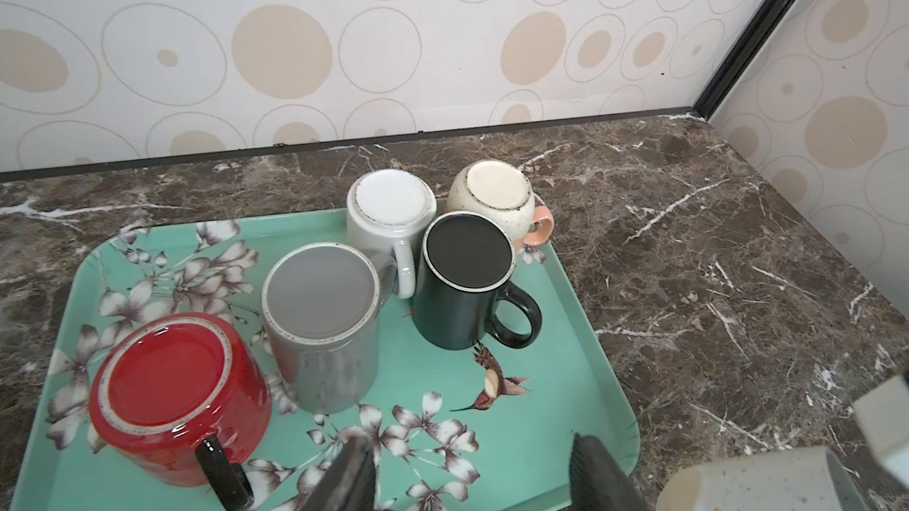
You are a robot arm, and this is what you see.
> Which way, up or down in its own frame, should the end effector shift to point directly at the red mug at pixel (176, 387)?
Down
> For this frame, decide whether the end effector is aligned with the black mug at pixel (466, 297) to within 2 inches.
No
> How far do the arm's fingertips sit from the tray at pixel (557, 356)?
13.2 inches
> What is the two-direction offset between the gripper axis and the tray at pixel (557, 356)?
Right by 3.5 inches, down by 8.0 inches
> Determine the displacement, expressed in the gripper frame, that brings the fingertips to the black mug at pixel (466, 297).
Left by 0.1 inches, down by 4.1 inches, forward by 8.1 inches
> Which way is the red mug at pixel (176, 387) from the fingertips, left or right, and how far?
Left by 7.0 inches
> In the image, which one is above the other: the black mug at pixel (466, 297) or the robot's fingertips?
The black mug at pixel (466, 297)
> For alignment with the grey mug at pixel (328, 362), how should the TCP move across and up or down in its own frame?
Left by 3.6 inches, down by 4.2 inches
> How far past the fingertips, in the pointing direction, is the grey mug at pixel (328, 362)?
5.6 inches
